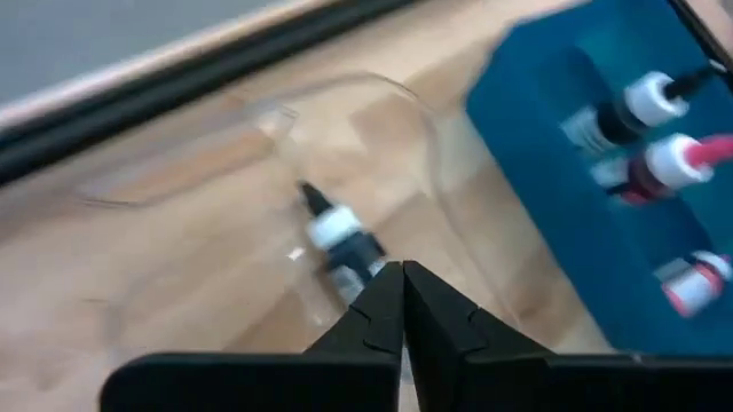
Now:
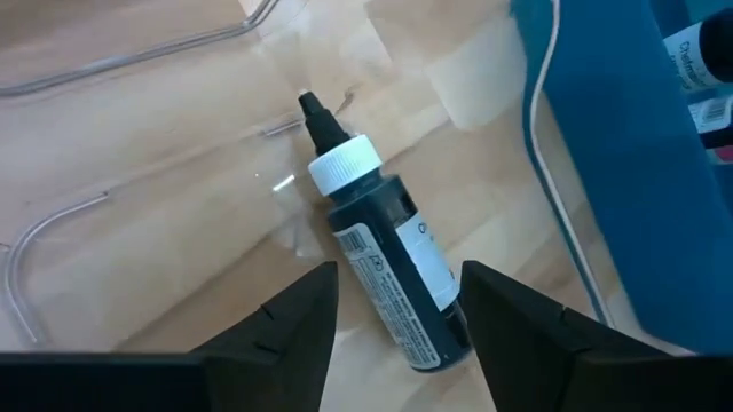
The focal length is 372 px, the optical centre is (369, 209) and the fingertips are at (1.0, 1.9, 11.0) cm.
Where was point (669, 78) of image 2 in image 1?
[568, 150]
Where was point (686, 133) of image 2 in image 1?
[589, 188]
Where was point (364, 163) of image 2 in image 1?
[346, 223]
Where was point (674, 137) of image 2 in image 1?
[583, 191]
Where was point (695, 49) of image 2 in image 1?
[593, 125]
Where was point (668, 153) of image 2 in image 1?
[583, 202]
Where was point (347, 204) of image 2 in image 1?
[336, 253]
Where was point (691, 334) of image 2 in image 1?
[642, 341]
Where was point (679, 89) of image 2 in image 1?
[577, 158]
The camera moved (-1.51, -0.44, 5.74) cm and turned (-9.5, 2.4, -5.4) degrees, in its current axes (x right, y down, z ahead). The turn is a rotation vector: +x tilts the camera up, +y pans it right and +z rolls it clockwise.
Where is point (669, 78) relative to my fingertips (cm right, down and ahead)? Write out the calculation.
In image 1: (568, 150)
Lens distortion: small
With the camera's turn undone = (568, 150) rotated by (9.5, -2.4, 5.4) degrees = (563, 106)
Shift in x = 563 - 669 = -106 px
Pixels from centre = 563 - 369 = 194 px
Depth = (focal length · move right - pixels from centre · move ahead) / shift = (372 · (-1.51) - 194 · 5.74) / (-106) = (-561.72 - 1113.56) / (-106) = -1675.28 / (-106) = 15.8 cm
Right of the camera ≈ 12.9 cm
Down from the camera ≈ -5.6 cm
From the fingertips = (right, down, depth) - fingertips = (12.9, -5.6, 15.8) - (1.0, 1.9, 11.0) = (11.9, -7.5, 4.8) cm
Between the fingers? no
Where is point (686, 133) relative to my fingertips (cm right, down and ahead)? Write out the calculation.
In image 1: (589, 188)
Lens distortion: small
With the camera's turn undone = (589, 188) rotated by (9.5, -2.4, 5.4) degrees = (576, 147)
Shift in x = 576 - 686 = -110 px
Pixels from centre = 576 - 369 = 207 px
Depth = (focal length · move right - pixels from centre · move ahead) / shift = (372 · (-1.51) - 207 · 5.74) / (-110) = (-561.72 - 1188.18) / (-110) = -1749.9 / (-110) = 15.9 cm
Right of the camera ≈ 13.7 cm
Down from the camera ≈ -3.3 cm
From the fingertips = (right, down, depth) - fingertips = (13.7, -3.3, 15.9) - (1.0, 1.9, 11.0) = (12.7, -5.2, 4.9) cm
Between the fingers? no
